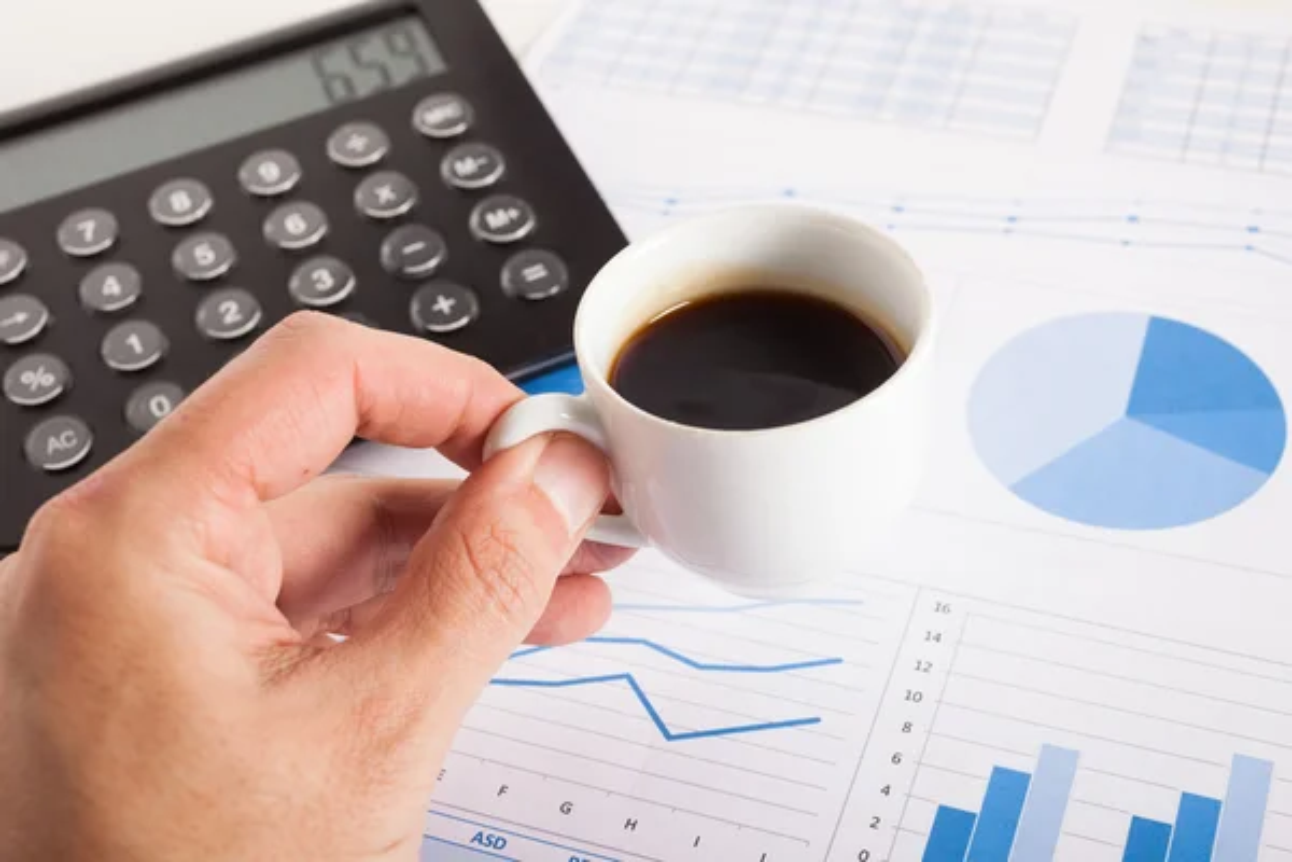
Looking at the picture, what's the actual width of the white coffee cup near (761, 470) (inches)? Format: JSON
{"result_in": 2.6}

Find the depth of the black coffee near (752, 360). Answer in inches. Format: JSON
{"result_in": 17.0}

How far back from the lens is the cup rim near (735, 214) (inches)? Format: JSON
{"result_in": 16.9}

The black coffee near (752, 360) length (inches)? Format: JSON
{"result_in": 2.1}

